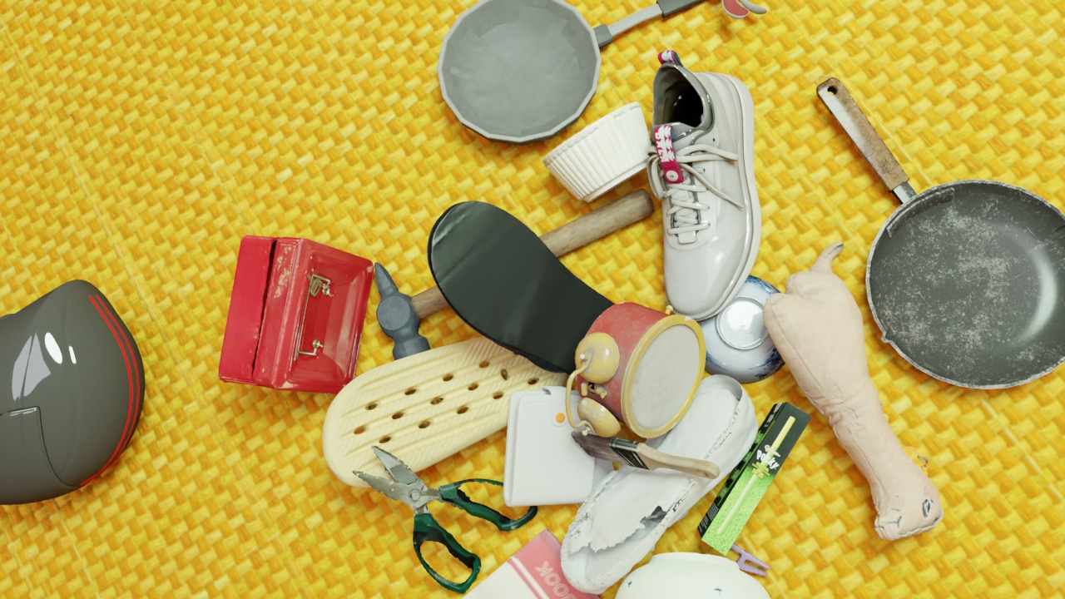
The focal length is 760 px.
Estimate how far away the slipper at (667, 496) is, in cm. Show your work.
Edges: (747, 393), (566, 577)
True size across the view ≈ 24.8 cm
Size in pixels = √((747 − 566)² + (577 − 393)²) = 258 px
Distance from the camera = focal length × true size / size in pixels = 760 × 24.8 / 258 = 73.1 cm
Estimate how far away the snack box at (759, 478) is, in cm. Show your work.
Edges: (795, 406), (708, 546)
True size across the view ≈ 15.7 cm
Size in pixels = √((795 − 708)² + (546 − 406)²) = 165 px
Distance from the camera = focal length × true size / size in pixels = 760 × 15.7 / 165 = 72.3 cm
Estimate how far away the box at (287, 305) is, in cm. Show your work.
Edges: (308, 239), (282, 390)
True size across the view ≈ 16.2 cm
Size in pixels = √((308 − 282)² + (390 − 239)²) = 153 px
Distance from the camera = focal length × true size / size in pixels = 760 × 16.2 / 153 = 80.5 cm
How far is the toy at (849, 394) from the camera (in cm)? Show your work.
Edges: (798, 272), (902, 539)
True size across the view ≈ 27.2 cm
Size in pixels = √((902 − 798)² + (539 − 272)²) = 287 px
Distance from the camera = focal length × true size / size in pixels = 760 × 27.2 / 287 = 72.0 cm
